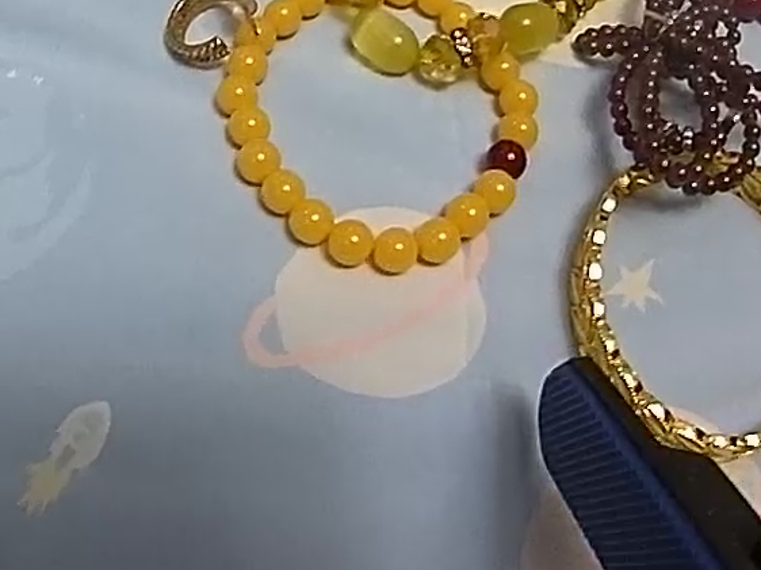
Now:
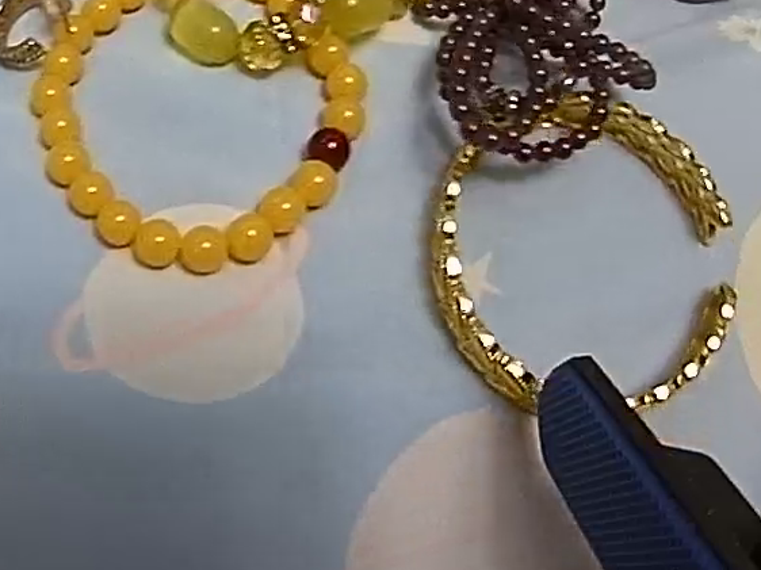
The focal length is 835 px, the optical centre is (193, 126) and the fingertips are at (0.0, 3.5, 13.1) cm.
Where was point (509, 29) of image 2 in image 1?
[676, 66]
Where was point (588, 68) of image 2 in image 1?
[746, 102]
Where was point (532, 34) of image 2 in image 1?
[700, 72]
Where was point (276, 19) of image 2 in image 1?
[457, 34]
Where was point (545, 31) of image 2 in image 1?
[711, 69]
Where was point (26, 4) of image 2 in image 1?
[206, 3]
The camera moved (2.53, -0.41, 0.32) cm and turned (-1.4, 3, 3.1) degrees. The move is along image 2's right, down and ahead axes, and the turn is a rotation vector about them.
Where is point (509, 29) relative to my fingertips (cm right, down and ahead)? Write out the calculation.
Same point in image 1: (676, 66)
Lens distortion: too large to triangulate
Depth by eye ~ 14.4 cm
Right of the camera ~ 5.8 cm
Down from the camera ~ -1.8 cm
From the fingertips = (right, down, depth) - fingertips = (5.8, -1.8, 14.4) - (0.0, 3.5, 13.1) = (5.8, -5.3, 1.3) cm
Between the fingers? no
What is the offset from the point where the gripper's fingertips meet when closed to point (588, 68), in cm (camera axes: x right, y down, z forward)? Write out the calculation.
Same point in image 1: (746, 102)
Lens distortion: too large to triangulate
Depth by eye ~ 13.8 cm
Right of the camera ~ 7.1 cm
Down from the camera ~ -1.0 cm
From the fingertips = (right, down, depth) - fingertips = (7.1, -1.0, 13.8) - (0.0, 3.5, 13.1) = (7.1, -4.5, 0.7) cm
Between the fingers? no
